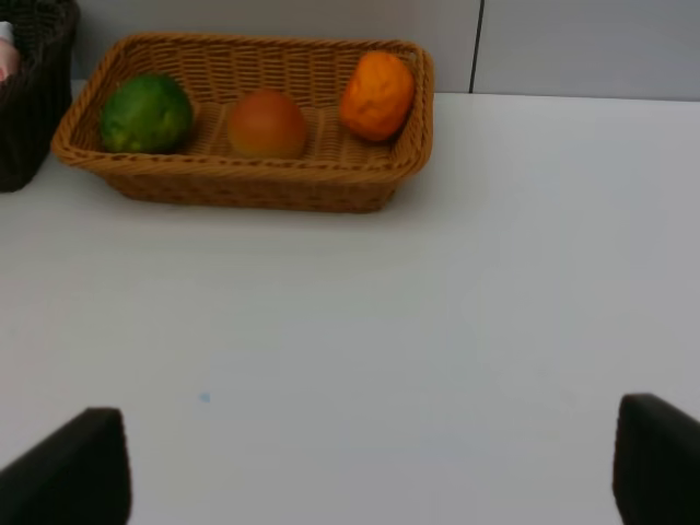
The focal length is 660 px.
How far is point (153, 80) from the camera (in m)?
0.56
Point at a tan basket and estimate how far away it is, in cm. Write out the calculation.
Location: (253, 184)
Edge pixels: (64, 115), (432, 129)
Span in pixels = sqrt((432 - 64)^2 + (129 - 115)^2) = 368 px
Actual span: about 30.1 cm
Depth = focal length * actual span / span in pixels = 660 * 30.1 / 368 = 54.0 cm
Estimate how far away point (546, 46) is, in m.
0.64
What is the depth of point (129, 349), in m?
0.47
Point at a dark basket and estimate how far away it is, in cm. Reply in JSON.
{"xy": [34, 121], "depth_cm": 57.4}
